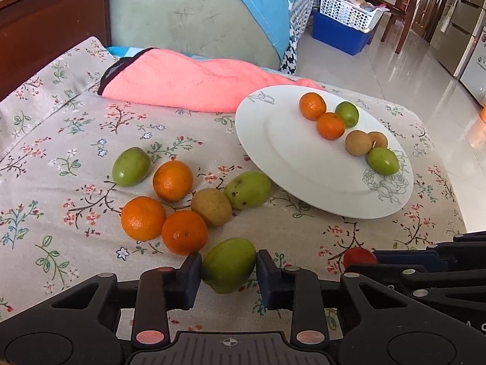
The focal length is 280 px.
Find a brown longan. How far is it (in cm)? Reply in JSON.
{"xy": [211, 207], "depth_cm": 18.9}
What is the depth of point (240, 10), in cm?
35.6
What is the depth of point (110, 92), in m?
0.277
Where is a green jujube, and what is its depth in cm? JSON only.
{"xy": [247, 190], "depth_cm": 19.9}
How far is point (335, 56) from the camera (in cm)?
142.4
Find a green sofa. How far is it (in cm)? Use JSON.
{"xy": [172, 14], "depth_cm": 38.4}
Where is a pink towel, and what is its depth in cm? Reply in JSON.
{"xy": [179, 82], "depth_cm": 29.6}
